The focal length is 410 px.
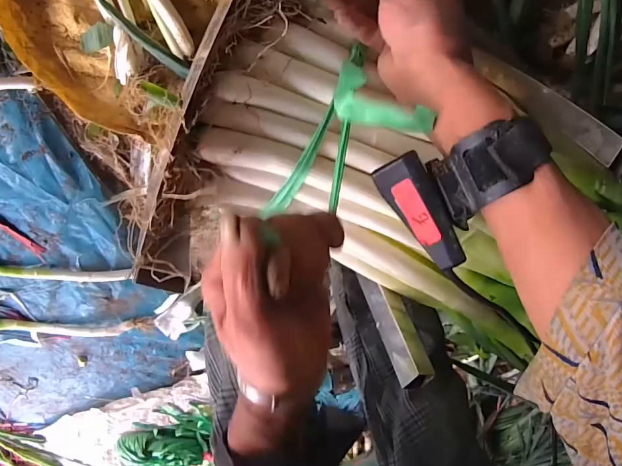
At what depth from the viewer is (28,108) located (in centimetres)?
48.1

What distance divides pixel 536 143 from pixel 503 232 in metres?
0.05

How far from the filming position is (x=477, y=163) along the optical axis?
0.19 metres

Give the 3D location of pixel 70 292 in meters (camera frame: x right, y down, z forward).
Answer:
(-0.477, 0.121, 0.704)

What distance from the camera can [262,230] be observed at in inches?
7.99

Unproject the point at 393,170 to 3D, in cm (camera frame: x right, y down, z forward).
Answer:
(4.6, -3.5, 22.0)

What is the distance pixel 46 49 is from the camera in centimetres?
44.1

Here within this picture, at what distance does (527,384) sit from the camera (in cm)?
18.6

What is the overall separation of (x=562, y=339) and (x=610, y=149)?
0.15 m

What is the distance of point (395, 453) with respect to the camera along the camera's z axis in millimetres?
452

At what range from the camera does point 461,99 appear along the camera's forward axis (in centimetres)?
19.2

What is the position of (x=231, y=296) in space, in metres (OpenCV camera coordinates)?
(-0.038, 0.030, 0.192)

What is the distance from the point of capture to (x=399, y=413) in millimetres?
465

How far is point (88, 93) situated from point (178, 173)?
0.39 meters

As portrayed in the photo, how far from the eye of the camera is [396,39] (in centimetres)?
20.7
